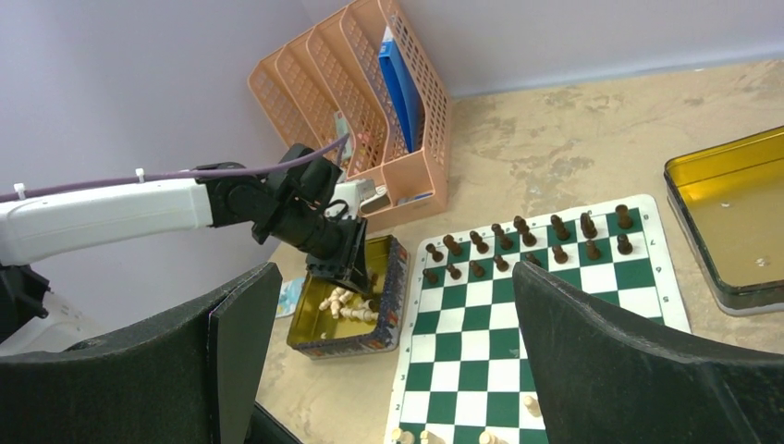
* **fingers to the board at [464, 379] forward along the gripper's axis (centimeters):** 8
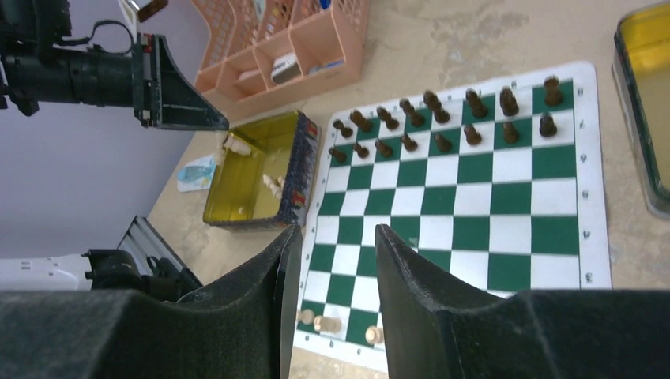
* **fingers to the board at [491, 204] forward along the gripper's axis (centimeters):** 13
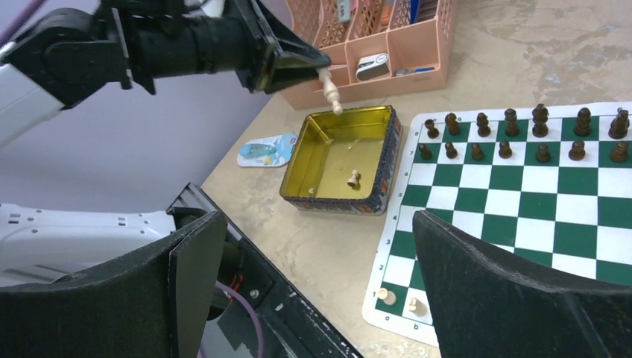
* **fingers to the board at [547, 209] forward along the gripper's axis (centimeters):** 13
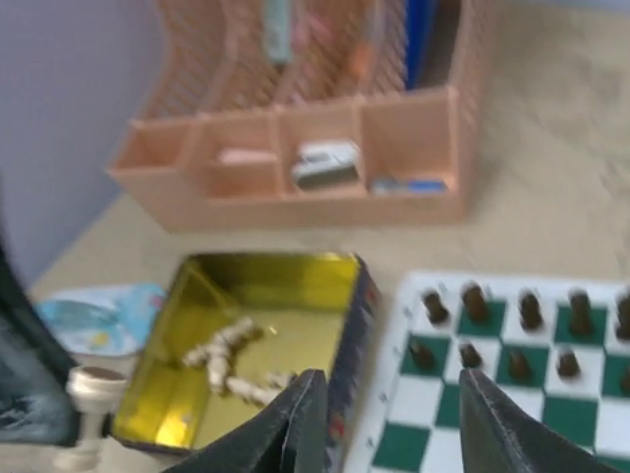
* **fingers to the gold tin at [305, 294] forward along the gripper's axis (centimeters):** 25
